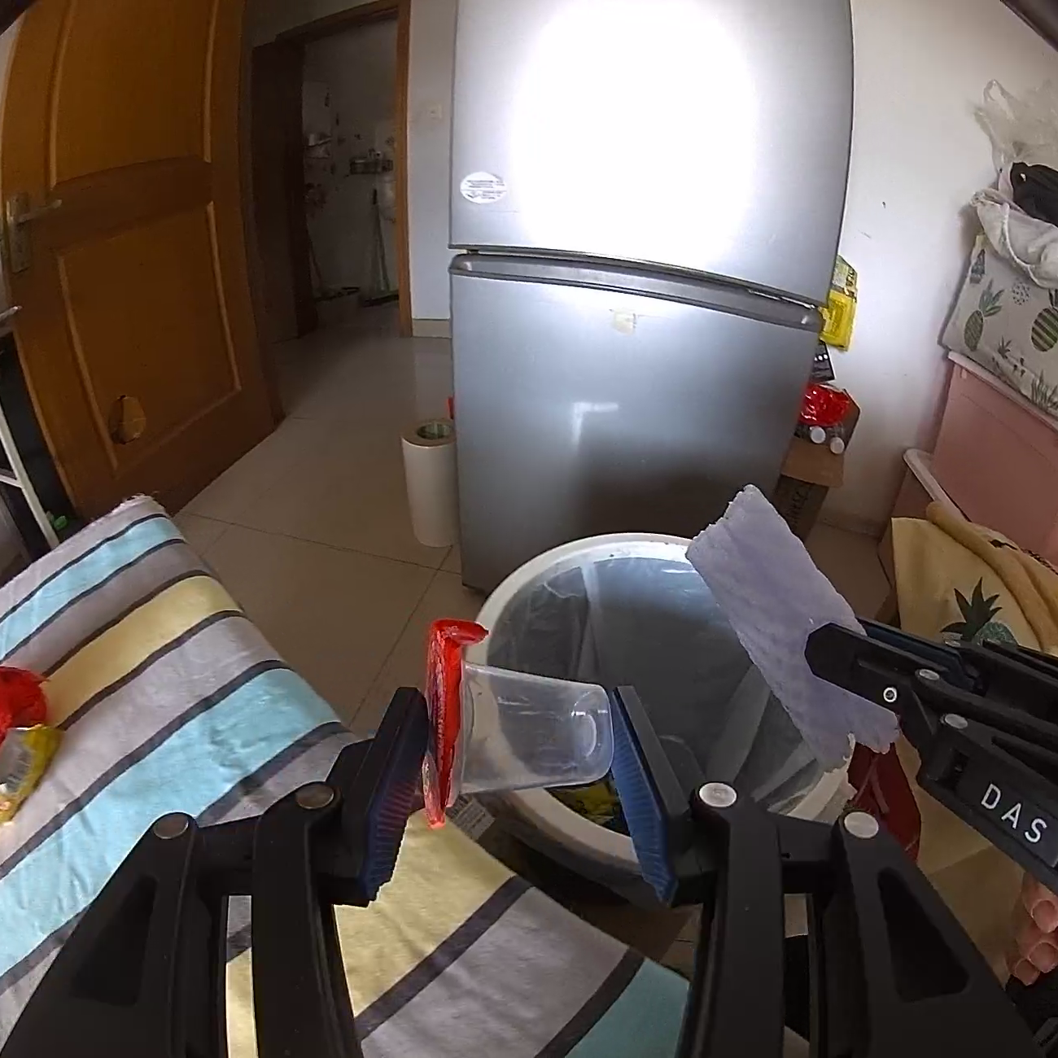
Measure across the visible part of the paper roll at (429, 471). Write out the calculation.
Real span ≈ 26.7 cm
Edge pixels: (427, 421), (434, 546)
Apparent span = √((434 - 427)² + (546 - 421)²) = 125 px
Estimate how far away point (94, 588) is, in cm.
25.0
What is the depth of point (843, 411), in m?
0.78
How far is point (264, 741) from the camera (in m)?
0.19
